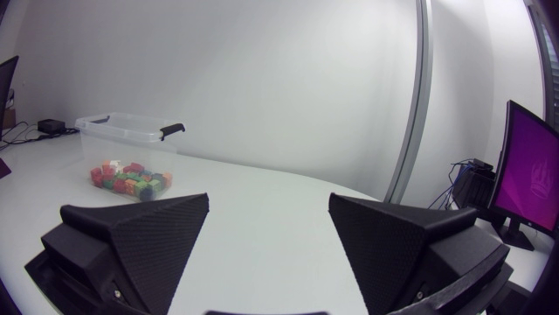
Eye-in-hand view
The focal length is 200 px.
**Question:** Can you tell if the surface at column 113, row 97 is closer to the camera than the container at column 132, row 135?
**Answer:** no

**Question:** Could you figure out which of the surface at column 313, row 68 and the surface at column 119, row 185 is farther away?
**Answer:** the surface at column 313, row 68

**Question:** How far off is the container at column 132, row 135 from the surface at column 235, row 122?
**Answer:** 0.474 m

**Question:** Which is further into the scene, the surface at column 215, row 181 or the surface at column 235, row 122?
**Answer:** the surface at column 235, row 122

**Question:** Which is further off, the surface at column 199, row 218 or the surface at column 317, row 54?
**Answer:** the surface at column 317, row 54

